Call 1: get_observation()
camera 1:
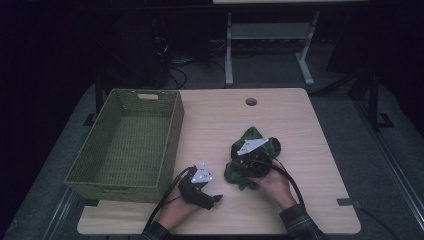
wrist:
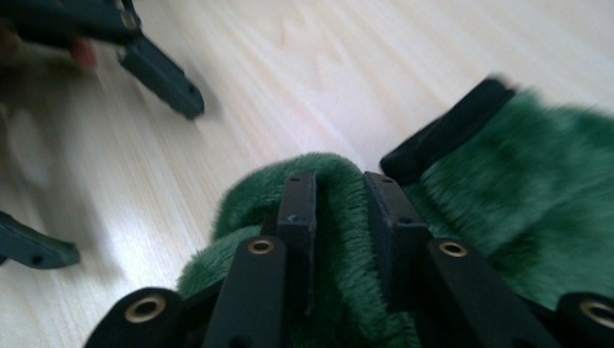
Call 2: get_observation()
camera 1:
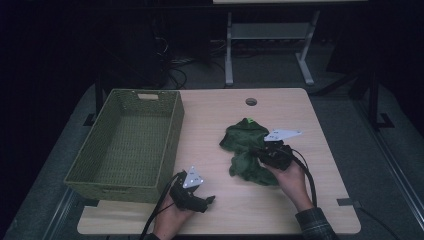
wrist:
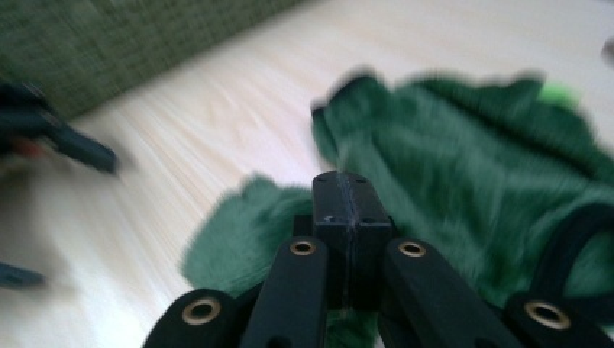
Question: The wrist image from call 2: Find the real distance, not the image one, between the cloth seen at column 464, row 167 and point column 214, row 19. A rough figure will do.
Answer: ~10 inches

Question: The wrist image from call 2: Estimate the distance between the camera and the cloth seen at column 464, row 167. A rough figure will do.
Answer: ~6 inches

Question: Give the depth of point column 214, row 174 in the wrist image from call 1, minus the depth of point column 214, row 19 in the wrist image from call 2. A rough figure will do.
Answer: -6 inches

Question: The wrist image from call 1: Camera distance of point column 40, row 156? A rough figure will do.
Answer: ~6 inches

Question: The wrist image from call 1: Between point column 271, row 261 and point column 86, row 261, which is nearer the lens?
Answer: Point column 271, row 261

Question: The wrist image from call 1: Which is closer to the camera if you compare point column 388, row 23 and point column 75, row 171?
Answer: Point column 75, row 171

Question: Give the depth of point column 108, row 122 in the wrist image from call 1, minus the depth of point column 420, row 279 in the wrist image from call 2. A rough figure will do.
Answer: 4 inches

